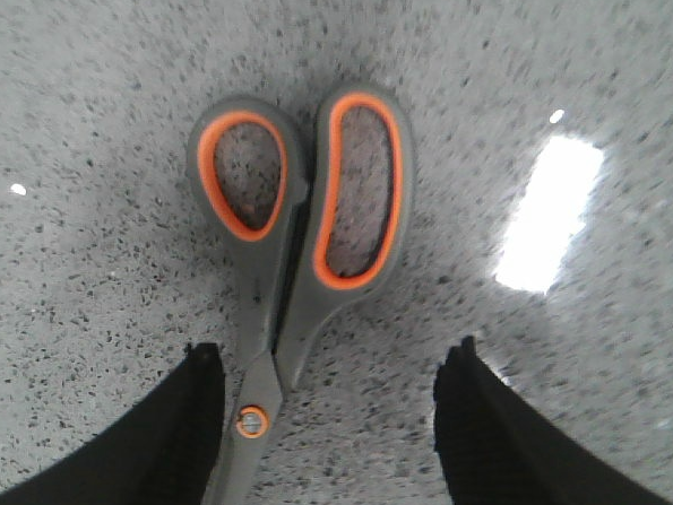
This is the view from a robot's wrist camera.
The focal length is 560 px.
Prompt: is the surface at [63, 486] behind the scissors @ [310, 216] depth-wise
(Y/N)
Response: N

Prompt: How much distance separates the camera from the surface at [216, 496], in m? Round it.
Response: 0.20 m

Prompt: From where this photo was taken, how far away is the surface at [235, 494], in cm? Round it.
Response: 20 cm

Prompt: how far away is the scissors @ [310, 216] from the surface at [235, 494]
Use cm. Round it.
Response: 10 cm

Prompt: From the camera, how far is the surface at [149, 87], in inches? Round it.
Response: 8 in

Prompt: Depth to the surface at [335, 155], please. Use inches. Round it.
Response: 7 in

